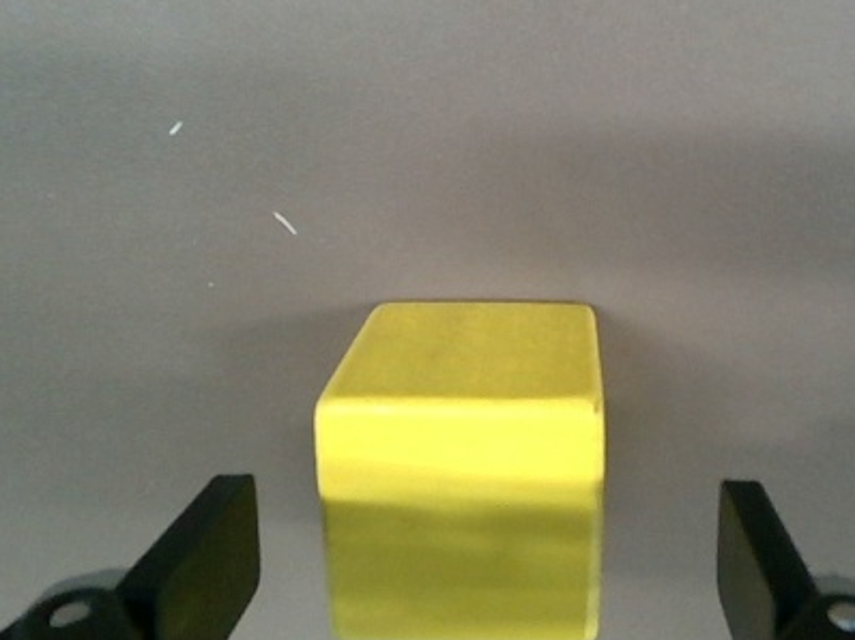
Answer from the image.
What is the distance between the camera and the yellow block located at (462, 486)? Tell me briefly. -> About 0.142 metres.
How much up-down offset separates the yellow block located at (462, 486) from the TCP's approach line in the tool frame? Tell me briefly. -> Offset is 0.014 metres up.
